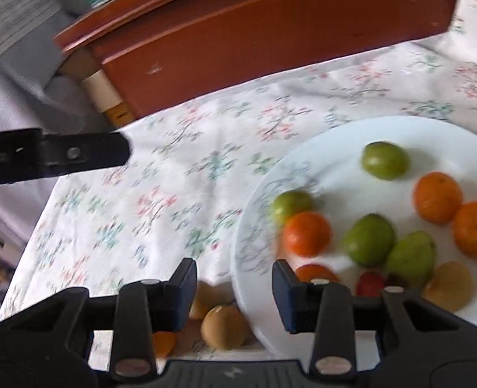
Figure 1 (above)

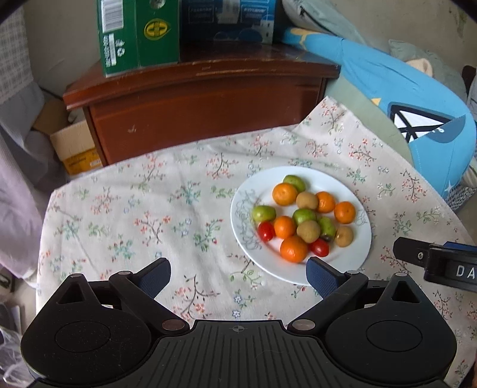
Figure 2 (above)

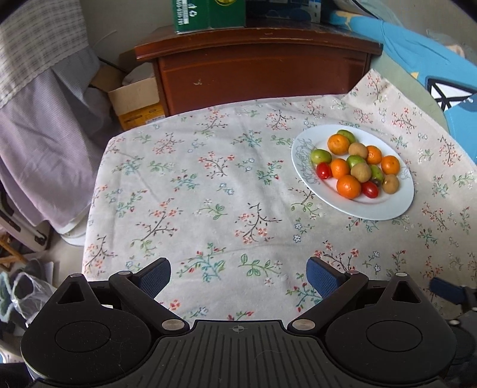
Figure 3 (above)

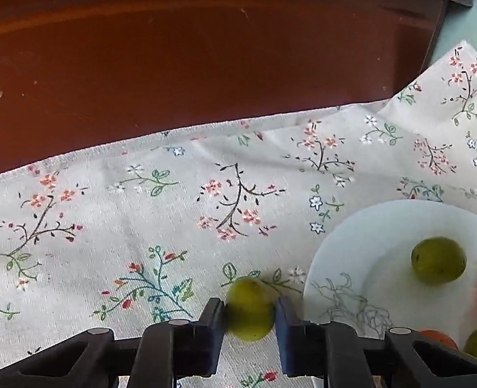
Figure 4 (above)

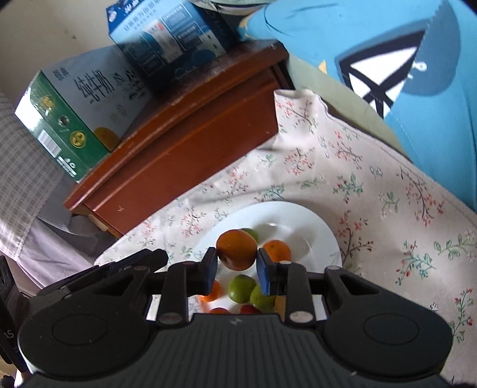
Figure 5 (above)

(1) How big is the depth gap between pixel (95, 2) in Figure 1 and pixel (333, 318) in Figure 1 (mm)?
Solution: 232
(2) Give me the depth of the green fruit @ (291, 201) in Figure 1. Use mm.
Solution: 228
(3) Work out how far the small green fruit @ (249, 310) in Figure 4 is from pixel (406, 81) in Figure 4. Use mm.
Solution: 298
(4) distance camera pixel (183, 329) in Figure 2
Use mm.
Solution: 59
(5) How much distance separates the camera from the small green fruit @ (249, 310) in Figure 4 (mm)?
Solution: 149
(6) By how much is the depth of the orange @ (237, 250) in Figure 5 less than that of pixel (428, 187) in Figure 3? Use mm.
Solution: 147
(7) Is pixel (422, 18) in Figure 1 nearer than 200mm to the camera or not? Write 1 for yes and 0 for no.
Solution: 0
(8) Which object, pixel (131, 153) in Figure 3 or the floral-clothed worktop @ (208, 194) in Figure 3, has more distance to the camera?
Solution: pixel (131, 153) in Figure 3
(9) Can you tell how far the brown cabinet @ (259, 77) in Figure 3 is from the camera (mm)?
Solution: 375
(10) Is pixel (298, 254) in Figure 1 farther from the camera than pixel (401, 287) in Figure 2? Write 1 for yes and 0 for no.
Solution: 1
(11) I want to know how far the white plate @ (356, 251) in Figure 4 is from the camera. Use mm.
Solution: 199
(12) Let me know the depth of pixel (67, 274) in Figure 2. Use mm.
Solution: 229
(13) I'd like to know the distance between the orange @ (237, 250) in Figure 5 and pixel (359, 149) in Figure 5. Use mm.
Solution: 171
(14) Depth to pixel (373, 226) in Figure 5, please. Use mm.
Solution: 212
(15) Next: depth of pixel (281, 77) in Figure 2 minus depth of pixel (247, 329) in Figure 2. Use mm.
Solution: 292
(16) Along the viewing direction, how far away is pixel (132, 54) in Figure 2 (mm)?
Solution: 229
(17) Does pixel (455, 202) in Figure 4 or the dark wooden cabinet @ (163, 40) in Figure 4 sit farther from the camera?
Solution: pixel (455, 202) in Figure 4
